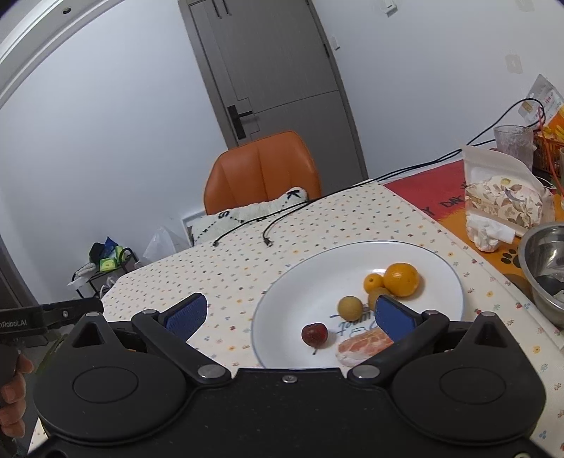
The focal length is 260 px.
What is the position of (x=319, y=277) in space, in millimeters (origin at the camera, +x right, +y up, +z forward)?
(35, -53, 314)

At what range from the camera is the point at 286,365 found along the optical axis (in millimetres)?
212

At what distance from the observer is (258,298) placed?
1.153 ft

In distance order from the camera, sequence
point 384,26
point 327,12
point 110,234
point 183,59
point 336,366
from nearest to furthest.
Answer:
point 336,366
point 384,26
point 327,12
point 183,59
point 110,234

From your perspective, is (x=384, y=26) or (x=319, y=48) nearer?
(x=384, y=26)

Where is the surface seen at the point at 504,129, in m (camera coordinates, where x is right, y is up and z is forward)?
(0.357, 0.173, 0.303)

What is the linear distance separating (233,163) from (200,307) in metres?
0.955

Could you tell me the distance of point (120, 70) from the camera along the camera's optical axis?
51.07 inches

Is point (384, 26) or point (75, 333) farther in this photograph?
point (384, 26)

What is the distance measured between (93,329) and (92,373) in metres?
0.032

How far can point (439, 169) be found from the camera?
55.1 centimetres

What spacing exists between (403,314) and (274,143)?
93.7cm

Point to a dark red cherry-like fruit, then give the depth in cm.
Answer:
(314, 335), 22.9 cm

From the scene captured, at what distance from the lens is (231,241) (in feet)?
1.846

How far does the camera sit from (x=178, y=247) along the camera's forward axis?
5.328 feet

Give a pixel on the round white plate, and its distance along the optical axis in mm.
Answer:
(300,282), 309 mm

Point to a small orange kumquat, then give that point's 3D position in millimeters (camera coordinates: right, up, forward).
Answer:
[374, 282], at (88, -52, 264)

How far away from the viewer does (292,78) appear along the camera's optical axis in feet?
5.043

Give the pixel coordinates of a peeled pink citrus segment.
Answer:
(363, 345)

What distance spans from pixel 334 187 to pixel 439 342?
6.072 ft

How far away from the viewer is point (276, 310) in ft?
0.910
